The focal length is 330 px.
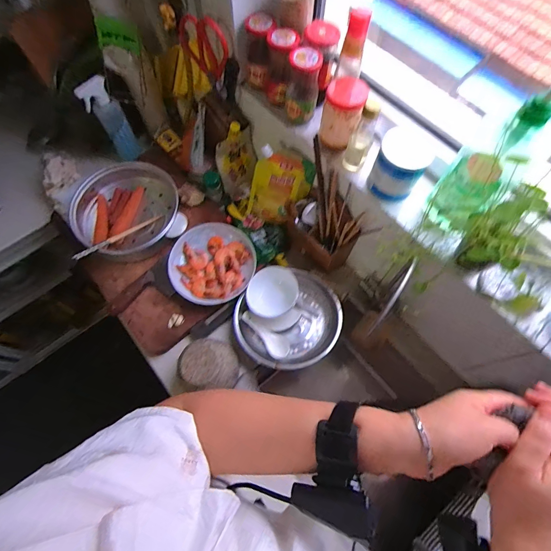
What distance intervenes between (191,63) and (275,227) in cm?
41.6

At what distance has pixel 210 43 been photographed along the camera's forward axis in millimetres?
687

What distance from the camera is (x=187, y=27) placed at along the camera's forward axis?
667 mm

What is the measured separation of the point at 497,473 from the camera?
0.29 m

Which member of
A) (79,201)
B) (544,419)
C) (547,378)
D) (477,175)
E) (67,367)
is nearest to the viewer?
(544,419)

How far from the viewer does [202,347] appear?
2.244 ft

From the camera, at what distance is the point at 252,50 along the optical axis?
667 millimetres

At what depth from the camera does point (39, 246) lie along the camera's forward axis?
108.5 centimetres

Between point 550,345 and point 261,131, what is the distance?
0.73 metres

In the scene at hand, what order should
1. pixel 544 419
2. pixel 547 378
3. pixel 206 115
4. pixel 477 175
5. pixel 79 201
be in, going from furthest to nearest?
pixel 79 201
pixel 206 115
pixel 547 378
pixel 477 175
pixel 544 419

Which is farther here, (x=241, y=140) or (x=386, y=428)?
(x=241, y=140)

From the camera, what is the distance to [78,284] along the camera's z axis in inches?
58.24

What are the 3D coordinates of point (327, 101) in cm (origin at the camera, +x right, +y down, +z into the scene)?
(9.0, -29.9, 57.6)

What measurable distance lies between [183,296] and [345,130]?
0.48m

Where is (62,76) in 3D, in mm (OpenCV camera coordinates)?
(-530, -496, 824)

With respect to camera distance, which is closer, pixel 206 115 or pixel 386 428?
pixel 386 428

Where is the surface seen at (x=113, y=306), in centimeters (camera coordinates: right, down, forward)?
(-38.9, 7.4, 79.2)

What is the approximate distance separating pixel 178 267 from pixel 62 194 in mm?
416

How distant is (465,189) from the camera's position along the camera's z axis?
51.1cm

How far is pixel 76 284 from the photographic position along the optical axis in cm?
147.7

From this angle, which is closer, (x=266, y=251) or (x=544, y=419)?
(x=544, y=419)

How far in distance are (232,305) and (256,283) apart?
0.09 meters

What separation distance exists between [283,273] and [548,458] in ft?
1.78
